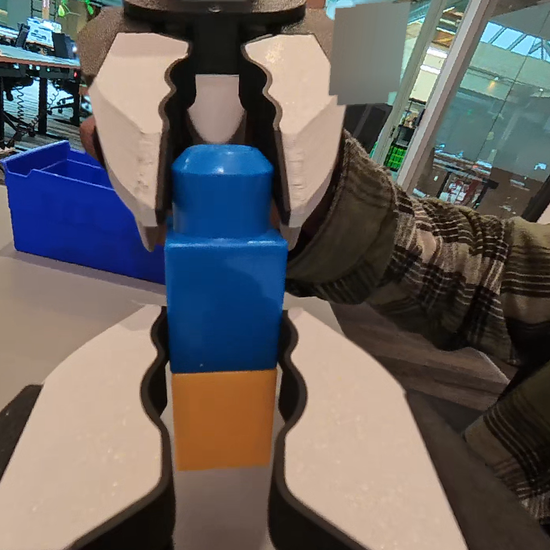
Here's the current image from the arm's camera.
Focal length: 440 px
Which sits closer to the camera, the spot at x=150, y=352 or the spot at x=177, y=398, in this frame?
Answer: Checking the spot at x=150, y=352 against the spot at x=177, y=398, the one with less depth is the spot at x=150, y=352.
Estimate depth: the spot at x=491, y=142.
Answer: The distance from the camera to the spot at x=491, y=142 is 419.2 centimeters.
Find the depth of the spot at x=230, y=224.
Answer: The distance from the camera to the spot at x=230, y=224 is 11.1 centimeters.
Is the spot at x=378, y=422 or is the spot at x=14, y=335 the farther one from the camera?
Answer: Of the pair the spot at x=378, y=422 and the spot at x=14, y=335, the one farther out is the spot at x=14, y=335.
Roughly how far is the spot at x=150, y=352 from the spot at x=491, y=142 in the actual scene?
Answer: The estimated distance from the spot at x=491, y=142 to the spot at x=150, y=352 is 460.3 centimeters.
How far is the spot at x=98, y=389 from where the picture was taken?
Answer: The z-distance from the camera to the spot at x=98, y=389 is 8.5 centimeters.
